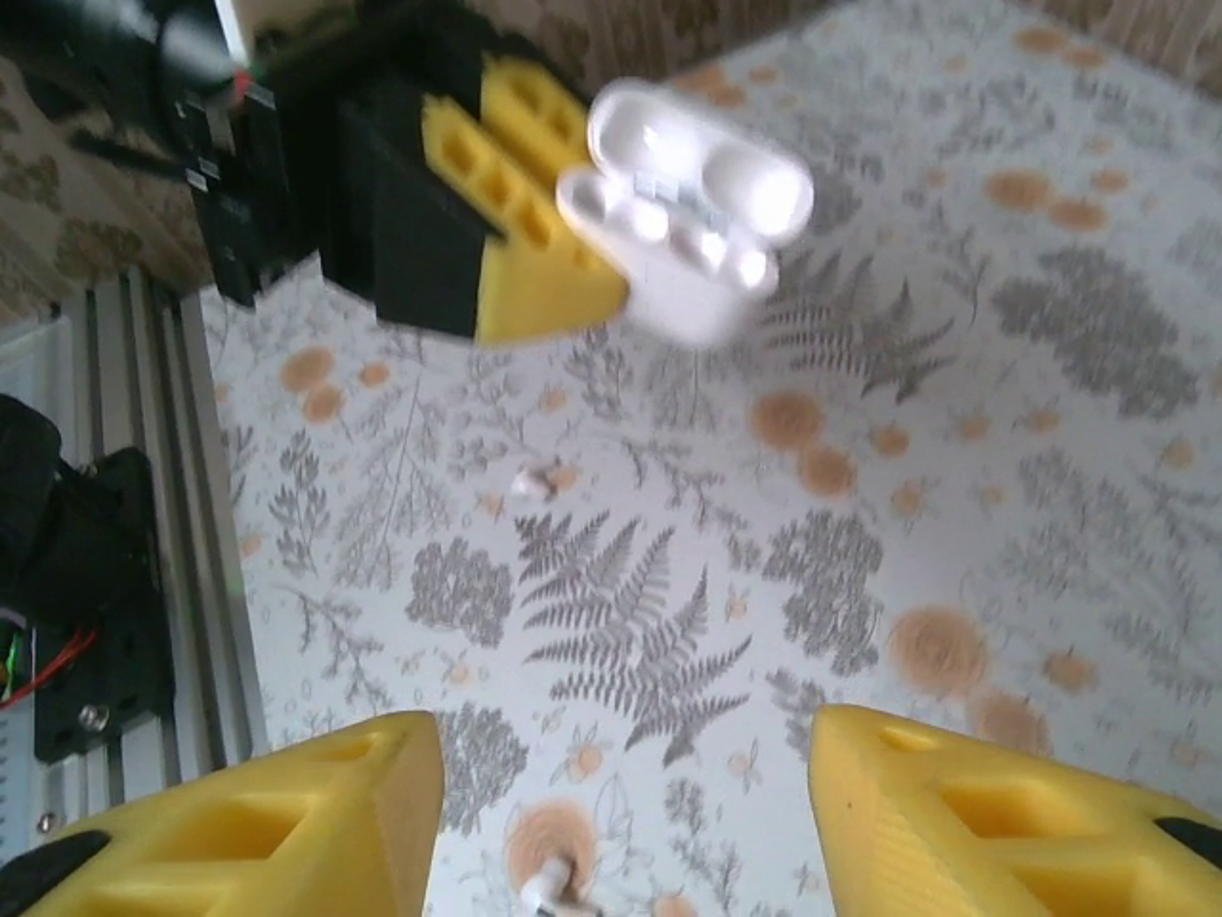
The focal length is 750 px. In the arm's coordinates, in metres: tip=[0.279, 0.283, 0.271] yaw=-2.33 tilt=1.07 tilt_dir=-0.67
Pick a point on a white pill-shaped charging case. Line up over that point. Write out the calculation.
White pill-shaped charging case: at (690, 201)
Going straight down, the gripper lands at: (725, 911)
Error right in the image: about 0.016 m (measured in the arm's xy plane; from this camera angle, the point appears left of the landing spot)
Error up in the image: about 0.138 m
Image right, in the arm's axes = (cos(yaw), sin(yaw)) = (cos(-2.33), sin(-2.33)) = (-0.688, -0.725)
Image up, in the arm's axes = (-sin(yaw), cos(yaw)) = (0.725, -0.688)
Move = error right * image right + error up * image up = 0.016 * (-0.688, -0.725) + 0.138 * (0.725, -0.688) = (0.089, -0.107) m
New position = tip + move = (0.279, 0.283) + (0.089, -0.107) = (0.368, 0.176) m
Distance to move = sqrt(0.089^2 + (-0.107)^2) = 0.139 m
Already lined up (within 0.02 m)? 0.139 >= 0.02, so no
